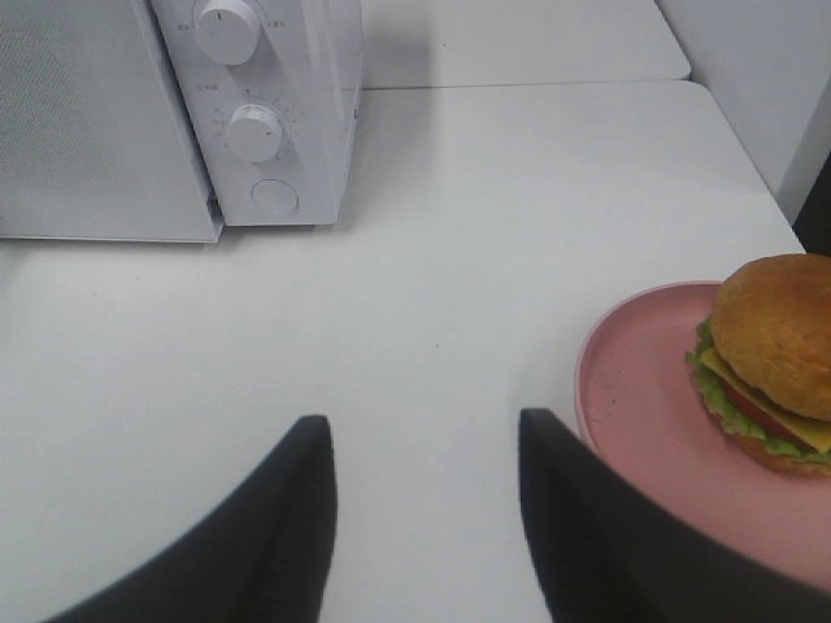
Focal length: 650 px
Does the pink plate @ (x=623, y=391) appear on the left or right relative to the tool tip?
=> right
How far sideways must you move the gripper to be aligned with the burger @ (x=773, y=365) in metres? Count right as positive.
=> 0.187
What's the depth of the burger @ (x=773, y=365) in this frame in metres?
=> 0.335
How far ahead of the fingertips, in the direction they point, is the pink plate @ (x=623, y=391) in metres?
=> 0.263
